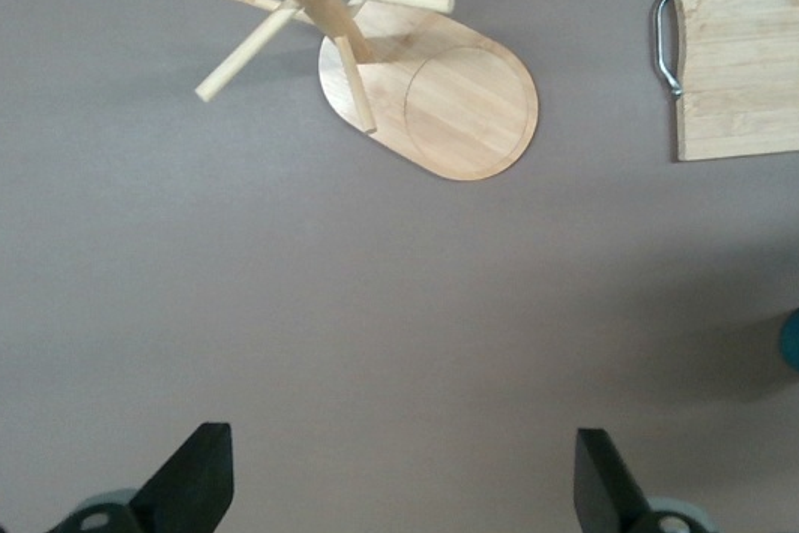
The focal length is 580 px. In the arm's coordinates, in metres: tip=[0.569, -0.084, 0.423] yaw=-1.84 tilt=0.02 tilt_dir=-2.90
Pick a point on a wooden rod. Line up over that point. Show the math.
Wooden rod: at (428, 0)
Going straight down, the gripper lands at: (427, 256)
Offset right in the image ≈ 0.007 m
Offset up in the image ≈ 0.169 m
Image right, in the arm's axes = (cos(yaw), sin(yaw)) = (cos(-1.84), sin(-1.84)) = (-0.266, -0.964)
Image up, in the arm's axes = (-sin(yaw), cos(yaw)) = (0.964, -0.266)
Move = offset right × image right + offset up × image up = 0.007 × (-0.266, -0.964) + 0.169 × (0.964, -0.266) = (0.161, -0.052) m
New position = tip + move = (0.569, -0.084) + (0.161, -0.052) = (0.730, -0.136) m
Length of the move = √(0.161² + (-0.052)²) = 0.169 m
Lined up before moving (within 0.02 m)? 0.169 ≥ 0.02, so no
